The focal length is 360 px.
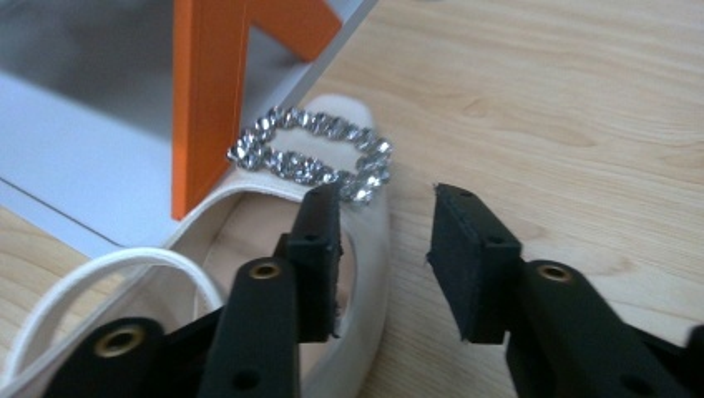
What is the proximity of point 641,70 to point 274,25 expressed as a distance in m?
0.197

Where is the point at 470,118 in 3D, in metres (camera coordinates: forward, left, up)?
(0.188, -0.062, 0.042)

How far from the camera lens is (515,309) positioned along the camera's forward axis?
0.071 meters

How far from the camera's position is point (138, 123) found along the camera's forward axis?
7.52 inches

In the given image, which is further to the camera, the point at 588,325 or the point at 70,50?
the point at 70,50

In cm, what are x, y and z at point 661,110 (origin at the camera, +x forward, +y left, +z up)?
(18.2, -15.7, 4.5)

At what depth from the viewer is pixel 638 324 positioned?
0.134m

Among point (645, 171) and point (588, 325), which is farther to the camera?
point (645, 171)

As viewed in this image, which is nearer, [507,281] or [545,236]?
[507,281]

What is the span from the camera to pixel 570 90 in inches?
7.58

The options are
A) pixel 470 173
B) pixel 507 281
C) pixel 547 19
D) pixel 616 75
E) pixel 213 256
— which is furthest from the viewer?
pixel 547 19

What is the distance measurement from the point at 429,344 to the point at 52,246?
0.572 feet

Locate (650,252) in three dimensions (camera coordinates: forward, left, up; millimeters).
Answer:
(146, -122, -22)

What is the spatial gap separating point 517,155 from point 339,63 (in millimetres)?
113

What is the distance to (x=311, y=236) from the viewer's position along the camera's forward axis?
0.075 meters

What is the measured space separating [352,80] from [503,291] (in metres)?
0.162

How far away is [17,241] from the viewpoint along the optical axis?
0.169 metres

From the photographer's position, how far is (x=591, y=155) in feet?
0.562

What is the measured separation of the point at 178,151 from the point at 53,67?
5.98 inches

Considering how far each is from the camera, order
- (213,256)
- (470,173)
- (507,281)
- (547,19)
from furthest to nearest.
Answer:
(547,19), (470,173), (213,256), (507,281)

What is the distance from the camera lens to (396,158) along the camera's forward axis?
0.179m

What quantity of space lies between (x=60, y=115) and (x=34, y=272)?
90 mm

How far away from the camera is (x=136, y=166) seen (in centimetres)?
17.7
